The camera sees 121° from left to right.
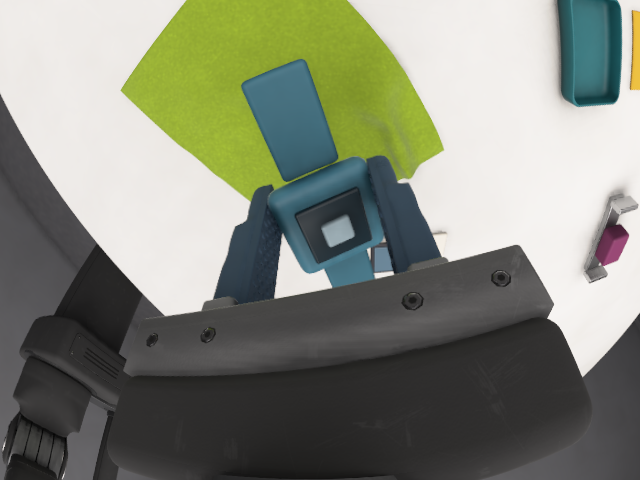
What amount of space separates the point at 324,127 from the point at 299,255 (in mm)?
64

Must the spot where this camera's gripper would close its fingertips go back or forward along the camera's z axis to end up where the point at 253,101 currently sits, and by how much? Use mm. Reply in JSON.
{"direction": "back", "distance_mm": 43}

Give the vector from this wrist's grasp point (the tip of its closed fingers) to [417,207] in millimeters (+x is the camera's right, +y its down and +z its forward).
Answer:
(33, 15, -49)

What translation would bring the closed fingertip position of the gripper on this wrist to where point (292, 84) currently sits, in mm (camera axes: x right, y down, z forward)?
(-13, -35, -43)

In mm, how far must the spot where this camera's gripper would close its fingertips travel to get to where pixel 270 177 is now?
105

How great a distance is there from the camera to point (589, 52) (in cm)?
14.7

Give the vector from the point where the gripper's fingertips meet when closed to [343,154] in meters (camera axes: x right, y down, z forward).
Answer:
(0.017, -0.040, 0.078)

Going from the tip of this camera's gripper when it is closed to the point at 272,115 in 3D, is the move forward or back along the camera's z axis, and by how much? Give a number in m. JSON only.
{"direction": "back", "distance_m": 0.038}

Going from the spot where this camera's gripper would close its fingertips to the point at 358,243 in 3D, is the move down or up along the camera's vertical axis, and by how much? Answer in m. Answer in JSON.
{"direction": "down", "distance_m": 0.029}

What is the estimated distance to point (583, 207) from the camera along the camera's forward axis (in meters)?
0.257

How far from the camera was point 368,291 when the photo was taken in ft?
0.221

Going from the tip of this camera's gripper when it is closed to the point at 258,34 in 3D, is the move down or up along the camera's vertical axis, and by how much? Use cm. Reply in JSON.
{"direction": "up", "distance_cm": 11.1}

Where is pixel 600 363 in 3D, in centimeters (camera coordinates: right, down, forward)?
(234.2, 103.1, 160.7)

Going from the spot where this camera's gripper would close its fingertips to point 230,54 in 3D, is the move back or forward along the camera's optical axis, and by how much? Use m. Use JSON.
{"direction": "forward", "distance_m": 0.024}

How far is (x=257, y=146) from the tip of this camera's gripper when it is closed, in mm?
100

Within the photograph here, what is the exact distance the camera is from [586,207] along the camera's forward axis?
256mm

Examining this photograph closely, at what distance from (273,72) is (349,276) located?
12.3cm

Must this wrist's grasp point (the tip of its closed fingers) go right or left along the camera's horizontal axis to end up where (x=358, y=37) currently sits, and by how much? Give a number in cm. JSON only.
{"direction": "right", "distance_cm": 2.4}

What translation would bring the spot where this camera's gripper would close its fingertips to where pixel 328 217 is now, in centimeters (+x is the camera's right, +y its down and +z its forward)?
(0.2, 1.7, -1.3)

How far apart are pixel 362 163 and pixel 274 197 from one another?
0.138 ft
